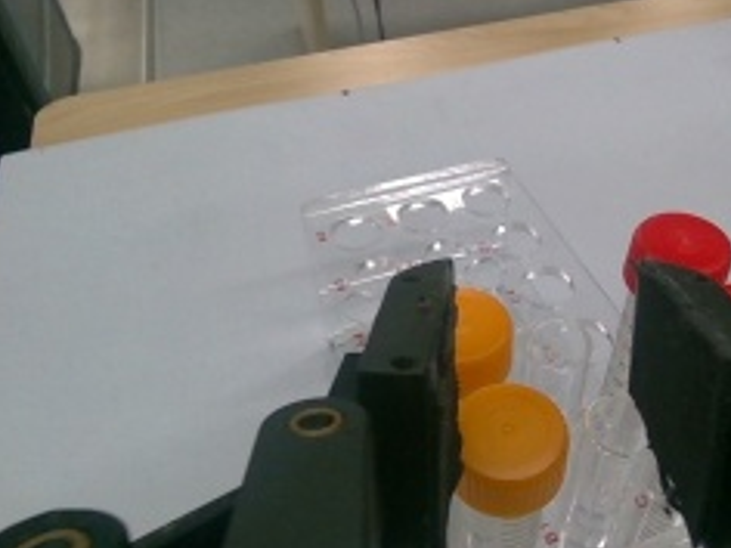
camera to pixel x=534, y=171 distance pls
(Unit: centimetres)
37 centimetres
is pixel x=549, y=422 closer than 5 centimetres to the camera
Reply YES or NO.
NO
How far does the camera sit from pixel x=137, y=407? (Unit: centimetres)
28 centimetres
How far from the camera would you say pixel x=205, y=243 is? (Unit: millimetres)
349 millimetres
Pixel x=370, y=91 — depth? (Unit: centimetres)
44 centimetres
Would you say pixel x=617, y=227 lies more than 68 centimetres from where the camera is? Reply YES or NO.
NO
